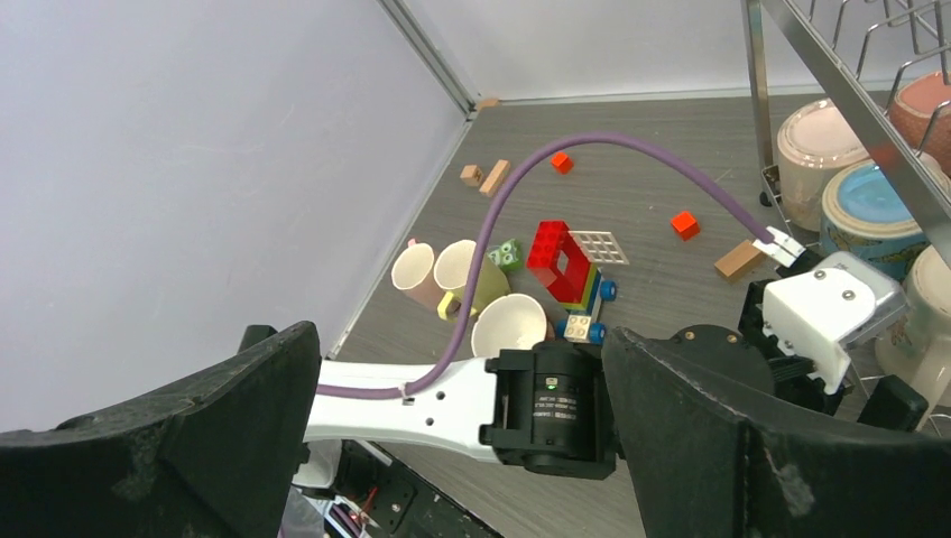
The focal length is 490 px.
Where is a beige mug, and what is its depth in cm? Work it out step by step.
Location: (411, 275)
Edge pixels: (409, 296), (435, 253)
Size in the image = sqrt((435 - 409)**2 + (296 - 253)**2) = 50 px
Actual size ~ 7.9 cm
Distance from the camera = focal length * actual size / size in the image = 490 * 7.9 / 50 = 77.4 cm
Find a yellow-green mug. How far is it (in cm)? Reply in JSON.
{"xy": [450, 271], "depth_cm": 73.2}
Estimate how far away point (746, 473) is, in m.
0.073
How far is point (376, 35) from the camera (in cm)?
94.4
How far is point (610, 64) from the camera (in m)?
0.830
